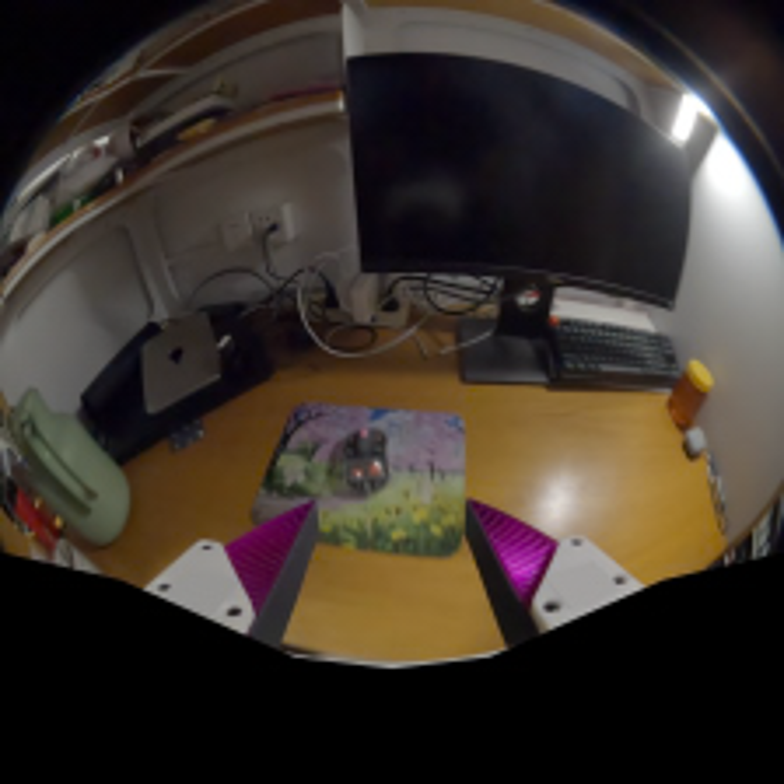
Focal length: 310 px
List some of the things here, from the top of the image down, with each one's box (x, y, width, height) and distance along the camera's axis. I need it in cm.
white power outlet: [252, 203, 46, 42], 54.6 cm
white power outlet: [220, 214, 32, 38], 56.4 cm
white power outlet: [326, 273, 84, 56], 54.2 cm
black keyboard: [553, 318, 129, 70], 45.9 cm
colorful mouse pad: [252, 402, 214, 154], 36.8 cm
black computer mouse: [340, 427, 48, 70], 37.1 cm

